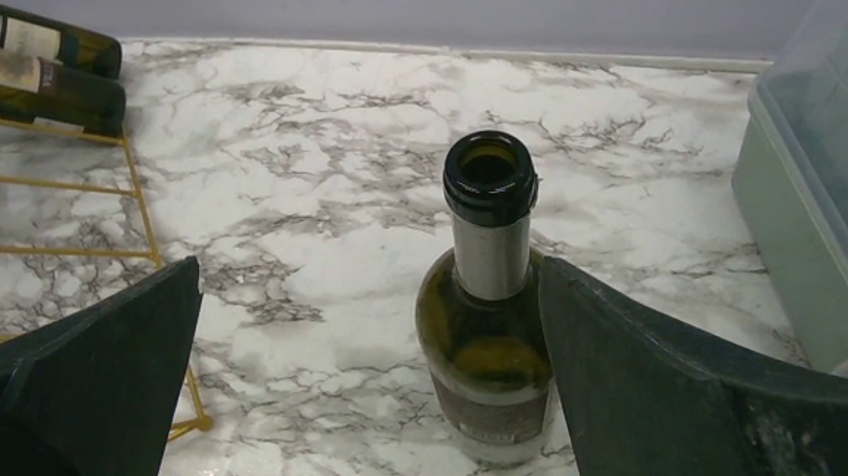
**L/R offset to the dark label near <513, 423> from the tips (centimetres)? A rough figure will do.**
7 centimetres to the right or so.

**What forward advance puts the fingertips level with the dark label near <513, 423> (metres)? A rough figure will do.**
0.02 metres along the approach axis.

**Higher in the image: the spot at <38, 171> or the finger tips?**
In the image, the spot at <38, 171> appears higher than the finger tips.

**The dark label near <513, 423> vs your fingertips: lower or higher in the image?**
The dark label near <513, 423> is lower in the image.

